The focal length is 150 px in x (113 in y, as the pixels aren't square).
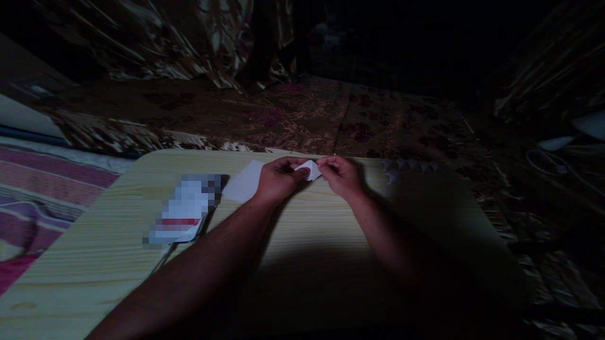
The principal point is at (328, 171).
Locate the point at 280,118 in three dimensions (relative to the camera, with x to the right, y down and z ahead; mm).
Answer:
(-242, -355, 760)

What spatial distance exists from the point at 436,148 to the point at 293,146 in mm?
714

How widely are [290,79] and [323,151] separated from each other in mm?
766

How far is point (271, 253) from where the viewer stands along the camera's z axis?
25.0 centimetres

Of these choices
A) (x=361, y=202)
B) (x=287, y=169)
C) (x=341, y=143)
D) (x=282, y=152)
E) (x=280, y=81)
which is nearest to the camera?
(x=361, y=202)

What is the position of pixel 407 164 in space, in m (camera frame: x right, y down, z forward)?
(0.221, -0.025, 0.412)

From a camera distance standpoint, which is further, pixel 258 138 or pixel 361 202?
pixel 258 138

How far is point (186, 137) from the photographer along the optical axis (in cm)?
63.4

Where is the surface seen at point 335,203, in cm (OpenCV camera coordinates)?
(1.7, 9.4, 33.1)

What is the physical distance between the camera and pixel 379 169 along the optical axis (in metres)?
0.391

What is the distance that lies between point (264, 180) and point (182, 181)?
15.3 cm

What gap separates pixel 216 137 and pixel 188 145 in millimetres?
210

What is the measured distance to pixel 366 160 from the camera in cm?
40.8

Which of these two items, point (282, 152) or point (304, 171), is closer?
point (304, 171)

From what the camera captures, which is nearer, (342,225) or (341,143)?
(342,225)

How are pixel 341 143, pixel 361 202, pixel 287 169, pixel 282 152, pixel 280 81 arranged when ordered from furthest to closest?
1. pixel 280 81
2. pixel 341 143
3. pixel 282 152
4. pixel 287 169
5. pixel 361 202

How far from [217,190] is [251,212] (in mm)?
131

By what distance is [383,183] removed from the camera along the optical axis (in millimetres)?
364

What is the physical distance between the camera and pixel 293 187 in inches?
10.61

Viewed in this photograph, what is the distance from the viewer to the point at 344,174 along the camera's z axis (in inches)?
10.93

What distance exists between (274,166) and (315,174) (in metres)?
0.082

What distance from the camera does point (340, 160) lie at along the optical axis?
0.974ft

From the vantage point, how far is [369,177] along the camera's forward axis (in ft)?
1.230
